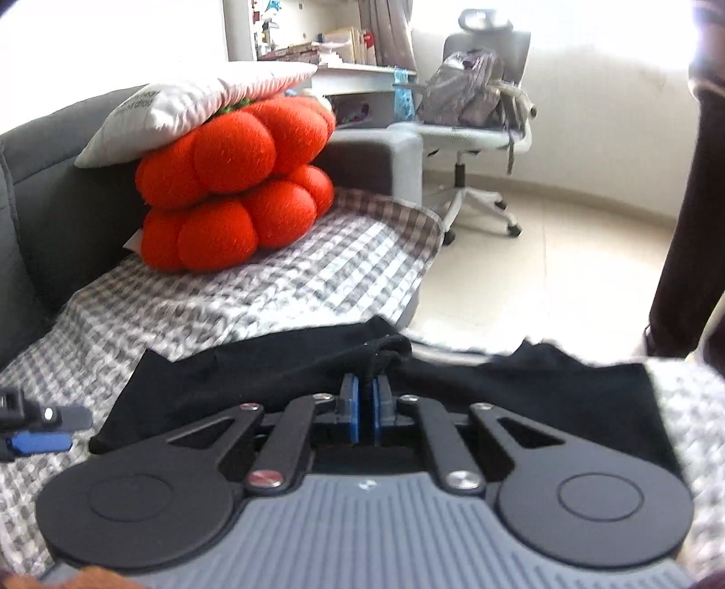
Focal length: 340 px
> In this picture, how far from the camera is pixel (465, 91)?
114.9 cm
> Do you think pixel (514, 239) or pixel (283, 122) is closer to the camera?
Pixel (283, 122)
> i need the depth for pixel (118, 386)
30.4 cm
